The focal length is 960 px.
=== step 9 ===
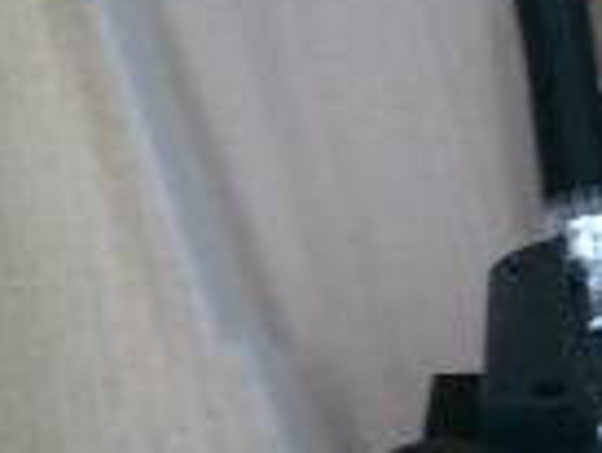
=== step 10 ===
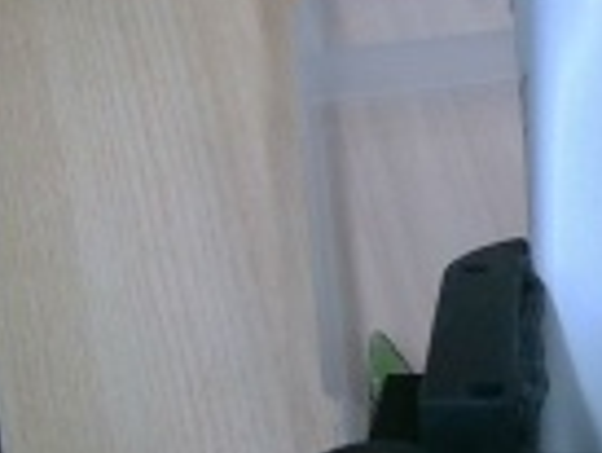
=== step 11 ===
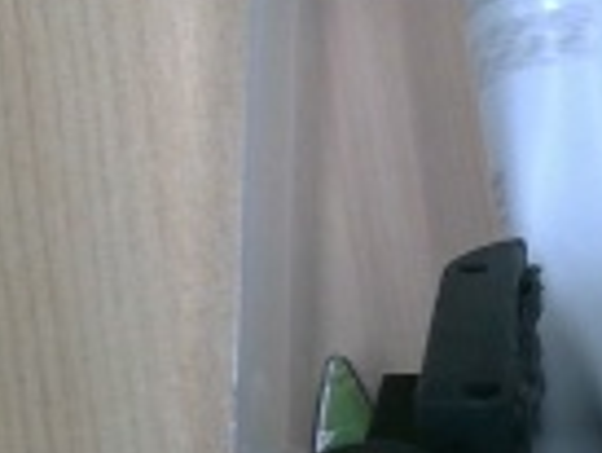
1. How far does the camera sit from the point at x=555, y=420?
8.6 centimeters
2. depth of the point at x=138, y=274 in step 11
14.1 centimeters
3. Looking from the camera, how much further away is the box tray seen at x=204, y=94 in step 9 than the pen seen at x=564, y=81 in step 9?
3.0 centimeters
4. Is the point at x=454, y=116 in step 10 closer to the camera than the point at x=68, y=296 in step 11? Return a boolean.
False
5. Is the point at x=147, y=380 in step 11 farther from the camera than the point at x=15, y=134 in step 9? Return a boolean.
False
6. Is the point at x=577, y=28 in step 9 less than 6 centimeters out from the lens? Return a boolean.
False
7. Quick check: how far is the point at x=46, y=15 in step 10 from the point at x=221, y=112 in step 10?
5.2 centimeters
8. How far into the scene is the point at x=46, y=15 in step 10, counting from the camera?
25.3 centimeters
